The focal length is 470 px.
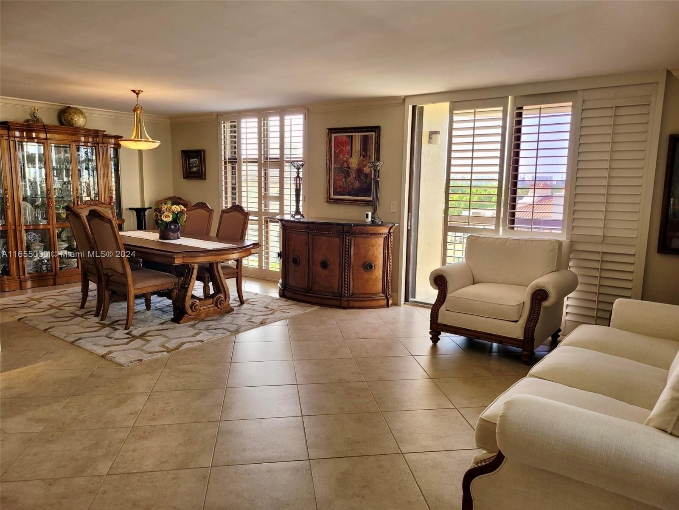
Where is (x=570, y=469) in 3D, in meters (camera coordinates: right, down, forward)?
(0.72, 0.67, 1.45)

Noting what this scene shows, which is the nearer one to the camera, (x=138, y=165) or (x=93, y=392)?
(x=93, y=392)

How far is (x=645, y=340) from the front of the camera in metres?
2.62

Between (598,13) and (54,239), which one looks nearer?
(598,13)

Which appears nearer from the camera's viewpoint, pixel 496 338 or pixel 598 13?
pixel 598 13

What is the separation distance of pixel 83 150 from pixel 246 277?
2.69 metres

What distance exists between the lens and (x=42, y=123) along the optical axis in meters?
5.65

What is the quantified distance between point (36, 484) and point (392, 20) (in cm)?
291

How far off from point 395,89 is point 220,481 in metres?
3.84

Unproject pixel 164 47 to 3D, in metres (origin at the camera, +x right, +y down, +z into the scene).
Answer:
(-1.24, -1.46, 3.28)

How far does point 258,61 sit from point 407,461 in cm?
302

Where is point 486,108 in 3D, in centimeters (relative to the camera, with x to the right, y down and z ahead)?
(142, -142, 453)

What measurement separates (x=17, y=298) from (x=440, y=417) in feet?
16.1

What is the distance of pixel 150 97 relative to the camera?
537 centimetres

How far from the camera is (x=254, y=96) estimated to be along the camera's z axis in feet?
17.3

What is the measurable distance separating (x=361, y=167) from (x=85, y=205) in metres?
3.11

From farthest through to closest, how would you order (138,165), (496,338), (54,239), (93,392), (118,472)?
(138,165)
(54,239)
(496,338)
(93,392)
(118,472)

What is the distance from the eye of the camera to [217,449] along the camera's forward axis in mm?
2354

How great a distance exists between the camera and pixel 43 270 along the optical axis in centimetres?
582

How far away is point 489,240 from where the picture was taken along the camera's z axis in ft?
14.1

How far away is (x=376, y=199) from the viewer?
5180mm

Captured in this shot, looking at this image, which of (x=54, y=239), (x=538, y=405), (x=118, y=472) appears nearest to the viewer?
(x=538, y=405)

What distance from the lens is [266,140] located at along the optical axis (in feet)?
20.7
